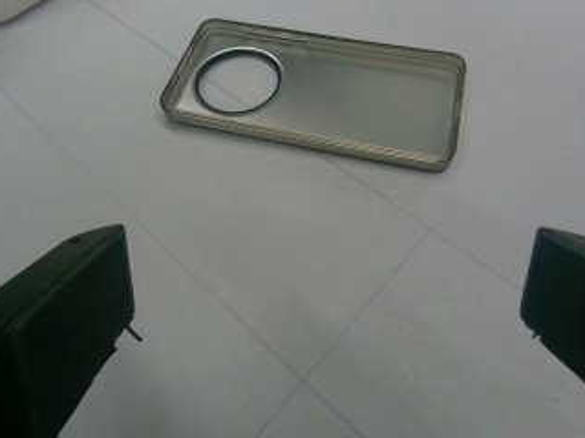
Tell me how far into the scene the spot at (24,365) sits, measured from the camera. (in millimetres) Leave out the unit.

57

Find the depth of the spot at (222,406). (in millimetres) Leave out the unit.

165

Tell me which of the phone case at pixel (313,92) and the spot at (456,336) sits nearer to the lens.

spot at (456,336)

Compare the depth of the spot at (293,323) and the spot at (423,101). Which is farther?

spot at (423,101)

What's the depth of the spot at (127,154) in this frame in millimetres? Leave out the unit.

229

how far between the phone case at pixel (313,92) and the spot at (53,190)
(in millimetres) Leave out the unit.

160

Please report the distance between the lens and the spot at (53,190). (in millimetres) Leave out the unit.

221

